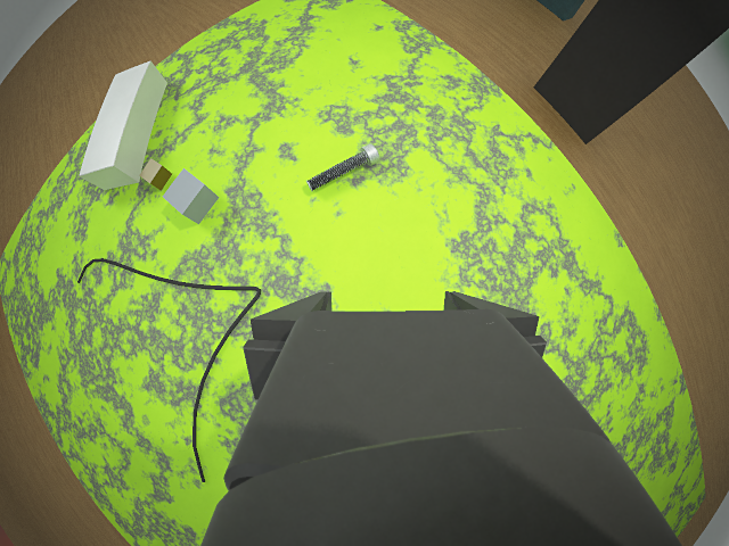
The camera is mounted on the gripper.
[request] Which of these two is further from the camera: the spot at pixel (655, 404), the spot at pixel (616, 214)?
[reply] The spot at pixel (616, 214)
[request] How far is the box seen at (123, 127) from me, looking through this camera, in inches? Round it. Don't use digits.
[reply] Nine inches
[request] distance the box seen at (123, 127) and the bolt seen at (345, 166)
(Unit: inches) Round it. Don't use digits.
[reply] Nine inches
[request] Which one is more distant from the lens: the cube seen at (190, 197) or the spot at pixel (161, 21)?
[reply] The spot at pixel (161, 21)
